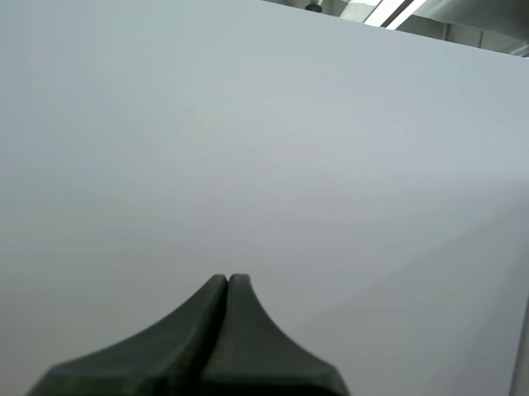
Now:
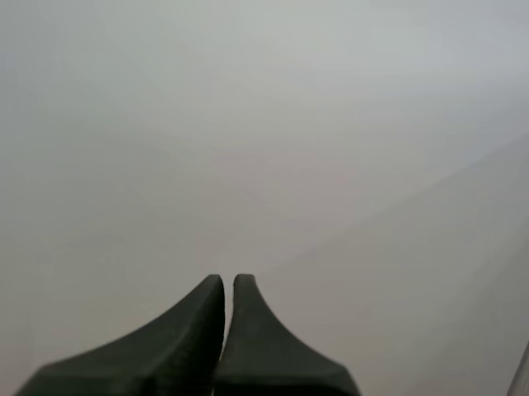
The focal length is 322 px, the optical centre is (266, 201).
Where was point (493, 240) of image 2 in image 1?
[453, 327]
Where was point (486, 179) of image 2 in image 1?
[441, 267]
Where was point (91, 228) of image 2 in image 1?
[48, 313]
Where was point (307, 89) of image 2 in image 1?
[276, 182]
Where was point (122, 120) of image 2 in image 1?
[97, 204]
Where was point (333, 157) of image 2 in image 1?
[300, 245]
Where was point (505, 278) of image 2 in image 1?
[469, 366]
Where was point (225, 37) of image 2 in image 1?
[202, 135]
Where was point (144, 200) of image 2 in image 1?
[110, 284]
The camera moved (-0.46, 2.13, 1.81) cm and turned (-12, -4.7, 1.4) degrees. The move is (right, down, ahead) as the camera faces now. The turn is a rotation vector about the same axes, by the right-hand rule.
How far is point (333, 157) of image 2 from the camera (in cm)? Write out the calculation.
Match in image 1: (300, 245)
Lens distortion: small
Corrected for the turn = (300, 245) rotated by (12, 4.7, -1.4) degrees = (327, 176)
Shift in y = 176 − 157 = 19 px
Pixels from centre = 176 − 201 = -25 px
Depth = (focal length × move down − pixels from centre × move ahead) ÷ shift = (322 × 2.13 − (-25) × 1.81) ÷ 19 = (685.86 − (-45.25)) ÷ 19 = 731.11 ÷ 19 = 38.5 cm
